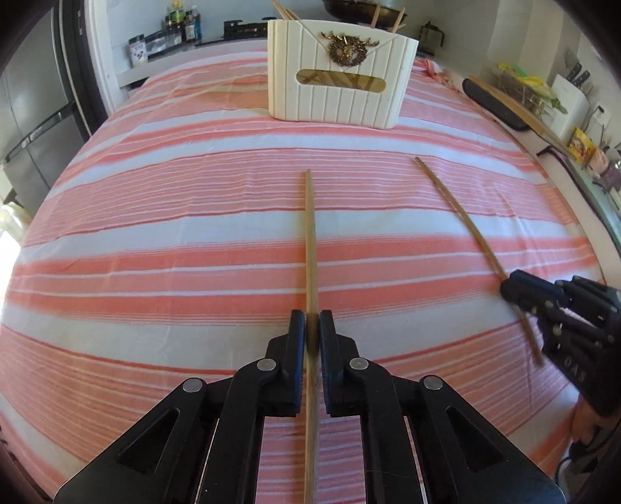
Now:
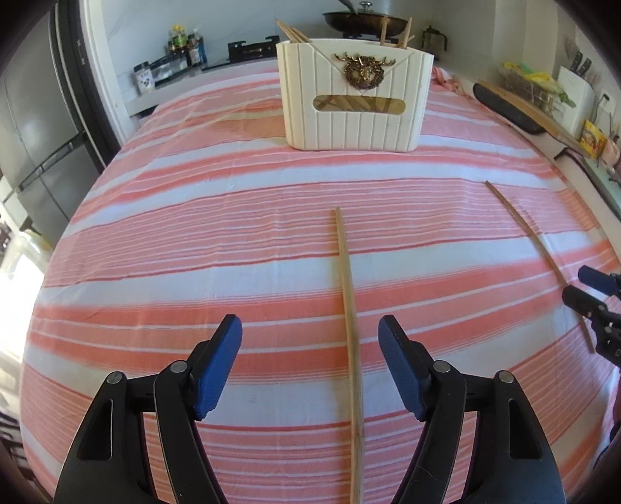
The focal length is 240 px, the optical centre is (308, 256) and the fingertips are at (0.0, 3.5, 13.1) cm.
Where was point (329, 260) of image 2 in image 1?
[295, 214]
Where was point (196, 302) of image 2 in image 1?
[166, 248]
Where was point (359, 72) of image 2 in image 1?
[343, 50]
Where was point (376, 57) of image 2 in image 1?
[361, 37]
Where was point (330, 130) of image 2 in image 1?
[311, 102]
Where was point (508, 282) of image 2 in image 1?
[474, 253]
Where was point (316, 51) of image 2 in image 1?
[304, 29]
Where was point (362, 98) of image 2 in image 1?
[344, 75]
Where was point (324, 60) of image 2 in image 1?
[310, 37]
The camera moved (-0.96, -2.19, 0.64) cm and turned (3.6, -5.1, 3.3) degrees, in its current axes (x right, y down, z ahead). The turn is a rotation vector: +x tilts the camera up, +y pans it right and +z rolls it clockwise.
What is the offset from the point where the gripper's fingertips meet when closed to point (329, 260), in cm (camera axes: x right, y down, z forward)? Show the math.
Match in image 1: (295, 214)
Lens distortion: small
With the camera's turn undone = (295, 214) rotated by (-3.6, 5.1, -3.3) degrees = (314, 230)
Shift in y = 230 - 260 = -30 px
Pixels from centre = 230 - 256 = -26 px
Depth = (focal length * move down - pixels from centre * move ahead) / shift = (240 * (-2.19) - (-26) * 0.64) / (-30) = (-525.6 - (-16.64)) / (-30) = -508.96 / (-30) = 17.0 cm
Right of the camera = (x - centre x) * depth / focal length = (329 - 308) * 17.0 / 240 = 1.5 cm
Down from the camera = (y - centre y) * depth / focal length = (260 - 256) * 17.0 / 240 = 0.3 cm
From the fingertips = (right, down, depth) - fingertips = (1.5, 0.3, 17.0) - (0.0, 3.5, 13.1) = (1.5, -3.2, 3.9) cm
Between the fingers? no
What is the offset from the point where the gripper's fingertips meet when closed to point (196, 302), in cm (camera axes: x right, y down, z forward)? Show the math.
Match in image 1: (166, 248)
Lens distortion: too large to triangulate
Depth by eye ≈ 14.9 cm
Right of the camera ≈ -7.6 cm
Down from the camera ≈ 3.1 cm
From the fingertips = (right, down, depth) - fingertips = (-7.6, 3.1, 14.9) - (0.0, 3.5, 13.1) = (-7.6, -0.4, 1.8) cm
Between the fingers? no
